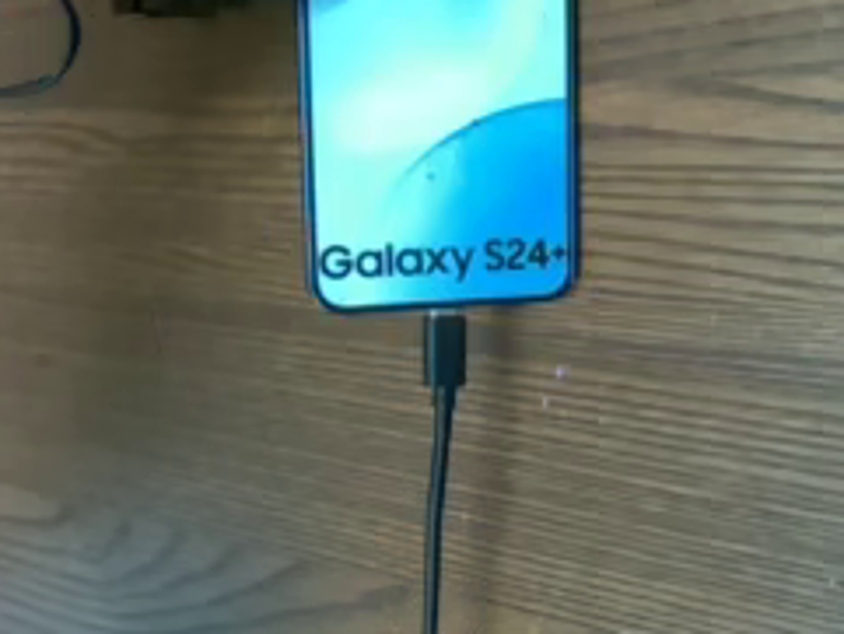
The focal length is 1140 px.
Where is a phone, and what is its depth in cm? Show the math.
Position in the image: (439, 19)
Endpoints: (301, 5), (571, 2)
Size in pixels = √((571 − 301)² + (5 − 2)²) = 270 px
True size ≈ 7.3 cm
Depth = focal length × true size ÷ size in pixels = 1140 × 7.3 ÷ 270 = 30.8 cm
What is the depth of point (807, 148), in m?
0.296
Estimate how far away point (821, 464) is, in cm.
30.4
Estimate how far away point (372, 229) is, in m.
0.307
